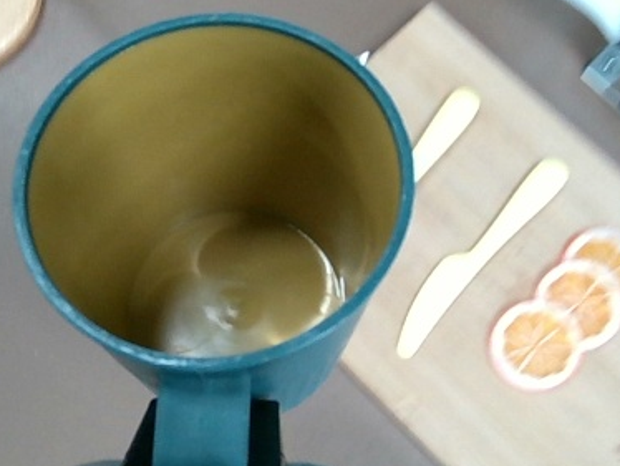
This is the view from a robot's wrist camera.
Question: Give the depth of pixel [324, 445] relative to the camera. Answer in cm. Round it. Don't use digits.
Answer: Forty-three centimetres.

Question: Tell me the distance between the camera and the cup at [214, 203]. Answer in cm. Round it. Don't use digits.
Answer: Twenty-two centimetres.

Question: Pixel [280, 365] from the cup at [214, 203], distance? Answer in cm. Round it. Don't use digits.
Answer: Ten centimetres.

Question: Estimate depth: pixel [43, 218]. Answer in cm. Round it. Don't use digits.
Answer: Thirteen centimetres.

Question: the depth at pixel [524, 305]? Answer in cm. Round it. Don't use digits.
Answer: Forty-five centimetres.

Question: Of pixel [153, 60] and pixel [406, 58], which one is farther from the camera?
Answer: Pixel [406, 58].

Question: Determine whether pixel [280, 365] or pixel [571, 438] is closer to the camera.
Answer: Pixel [280, 365].

